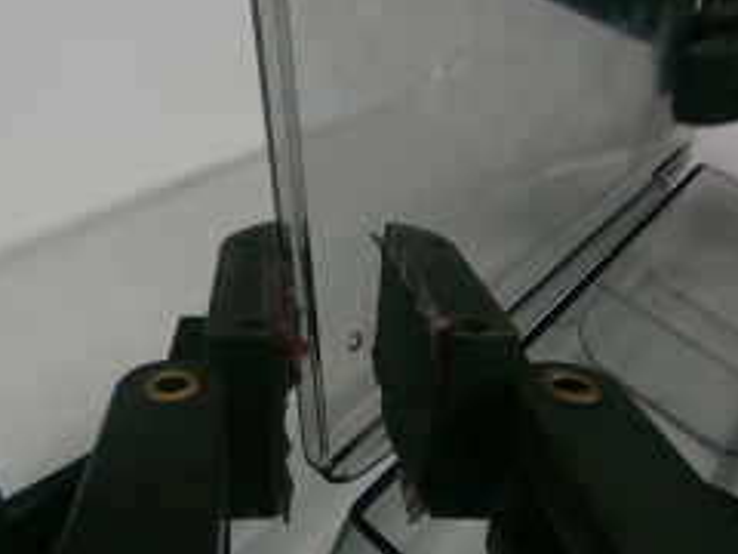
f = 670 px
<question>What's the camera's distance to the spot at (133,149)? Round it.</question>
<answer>23 centimeters from the camera.</answer>
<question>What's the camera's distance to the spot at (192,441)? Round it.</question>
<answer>6 centimeters from the camera.</answer>
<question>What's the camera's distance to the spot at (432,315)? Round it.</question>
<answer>8 centimeters from the camera.</answer>
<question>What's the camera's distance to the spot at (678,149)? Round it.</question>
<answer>22 centimeters from the camera.</answer>
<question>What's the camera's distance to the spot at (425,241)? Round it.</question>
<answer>9 centimeters from the camera.</answer>
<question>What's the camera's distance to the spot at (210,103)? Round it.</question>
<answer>27 centimeters from the camera.</answer>
